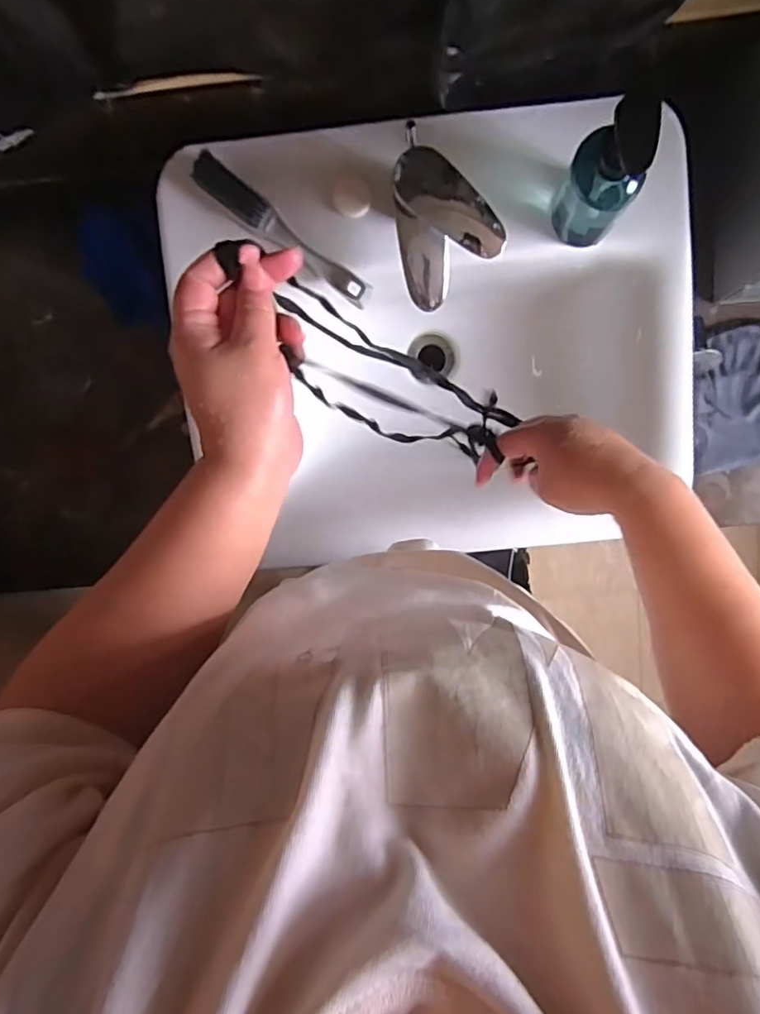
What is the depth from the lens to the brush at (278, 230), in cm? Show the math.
Edge pixels: (194, 161), (361, 303)
Actual span parallel to the image plane ≈ 22.3 cm
Apparent span = sqrt((361 - 194)^2 + (303 - 161)^2) = 219 px
Focal length ≈ 580 px
Distance from the camera = focal length * actual span / apparent span = 580 * 22.3 / 219 = 59.1 cm
